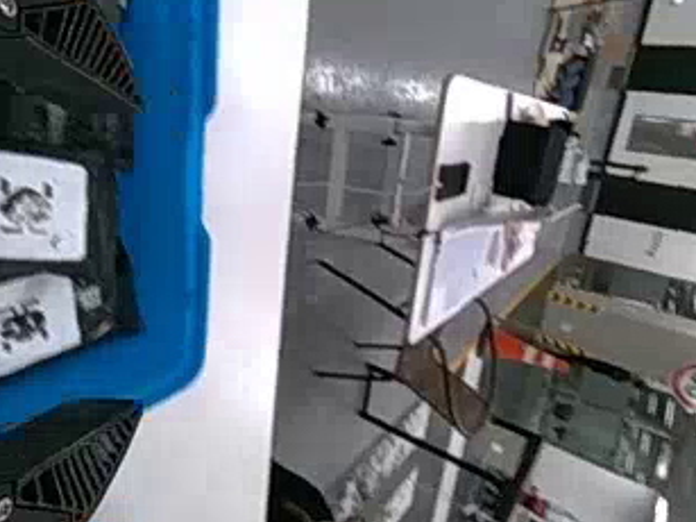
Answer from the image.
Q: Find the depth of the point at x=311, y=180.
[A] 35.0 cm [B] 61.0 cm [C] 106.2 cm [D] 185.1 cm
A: [D] 185.1 cm
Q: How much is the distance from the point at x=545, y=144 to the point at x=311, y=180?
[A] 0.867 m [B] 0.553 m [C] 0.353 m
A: [A] 0.867 m
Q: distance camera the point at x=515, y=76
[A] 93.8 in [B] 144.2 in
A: [B] 144.2 in
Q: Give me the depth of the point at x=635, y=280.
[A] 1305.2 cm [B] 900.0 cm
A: [B] 900.0 cm
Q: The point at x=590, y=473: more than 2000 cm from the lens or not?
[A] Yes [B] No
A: [B] No
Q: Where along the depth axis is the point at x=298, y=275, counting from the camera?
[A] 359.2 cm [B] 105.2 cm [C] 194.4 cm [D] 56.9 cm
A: [C] 194.4 cm
